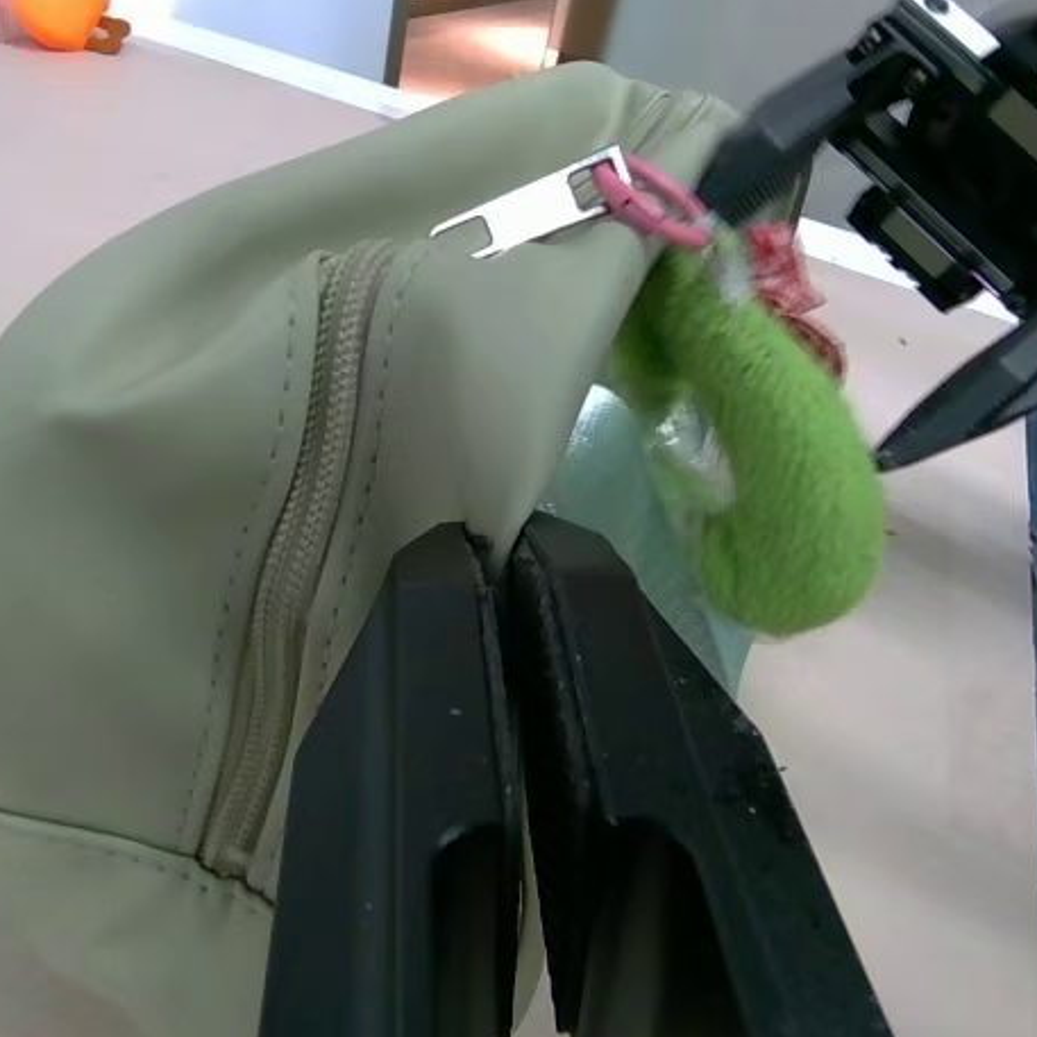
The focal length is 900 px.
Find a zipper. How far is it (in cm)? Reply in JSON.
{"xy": [352, 277], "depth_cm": 10.8}
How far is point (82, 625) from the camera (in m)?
0.118
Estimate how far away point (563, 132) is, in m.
0.137
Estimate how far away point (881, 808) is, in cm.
24.3
